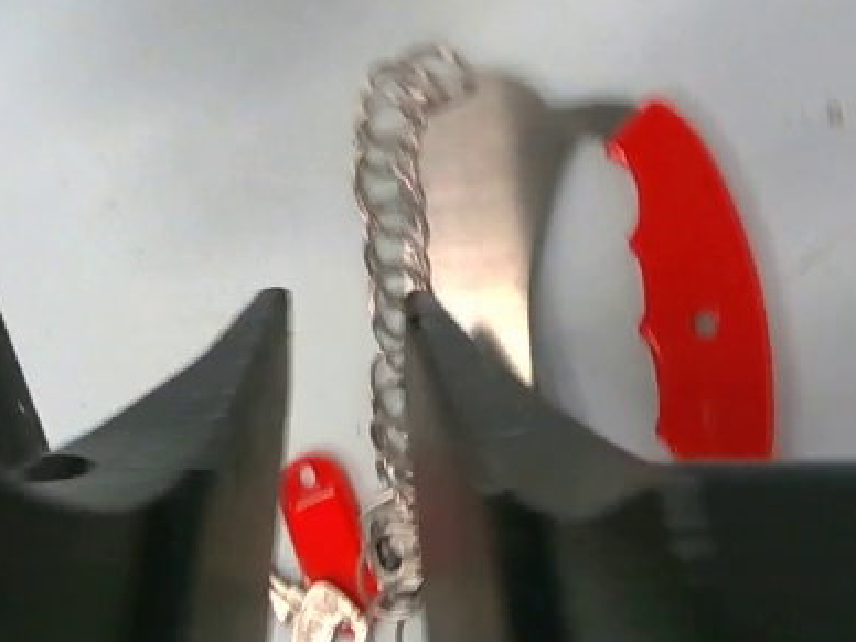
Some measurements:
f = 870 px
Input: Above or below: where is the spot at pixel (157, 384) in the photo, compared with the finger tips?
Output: below
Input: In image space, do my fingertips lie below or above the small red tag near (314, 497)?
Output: above
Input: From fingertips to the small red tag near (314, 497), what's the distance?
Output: 11.1 centimetres
